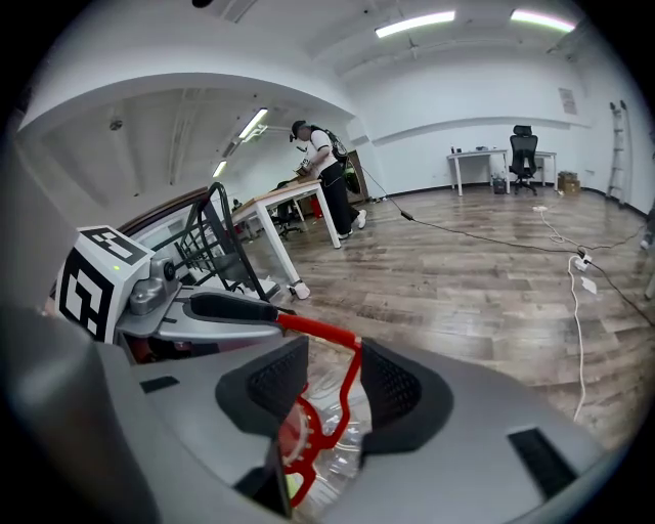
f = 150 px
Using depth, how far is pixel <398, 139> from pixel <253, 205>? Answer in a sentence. A string stretched from pixel <398, 139> to pixel <253, 205> would measure 3.78 m.
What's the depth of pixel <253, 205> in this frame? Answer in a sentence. The distance between the lens and pixel <253, 205> is 0.95 m.
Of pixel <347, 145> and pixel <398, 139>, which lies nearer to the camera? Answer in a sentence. Between pixel <347, 145> and pixel <398, 139>, the one closer to the camera is pixel <398, 139>.
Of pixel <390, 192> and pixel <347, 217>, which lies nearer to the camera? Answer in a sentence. Of the two, pixel <390, 192> and pixel <347, 217>, the one nearest the camera is pixel <347, 217>.
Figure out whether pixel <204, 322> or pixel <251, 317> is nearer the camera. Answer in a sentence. Between pixel <251, 317> and pixel <204, 322>, the lens is nearest to pixel <204, 322>.
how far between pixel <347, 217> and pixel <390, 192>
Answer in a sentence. As the crow flies, pixel <347, 217> to pixel <390, 192> is 2.60 m.
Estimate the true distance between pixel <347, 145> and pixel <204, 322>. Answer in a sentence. Between pixel <347, 145> and pixel <204, 322>, the distance is 4.65 m.
